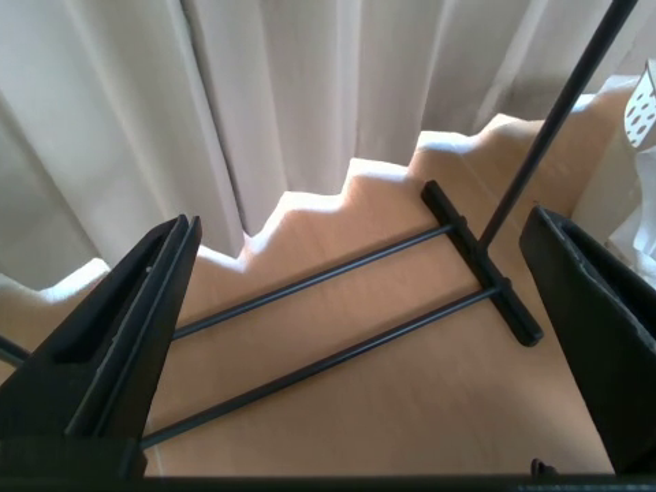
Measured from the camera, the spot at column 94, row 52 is 22.7 in away.
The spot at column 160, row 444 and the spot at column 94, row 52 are 24.6 in apart.
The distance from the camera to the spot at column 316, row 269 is 37.4 in.
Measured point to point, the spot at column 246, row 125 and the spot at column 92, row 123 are 9.2 in apart.
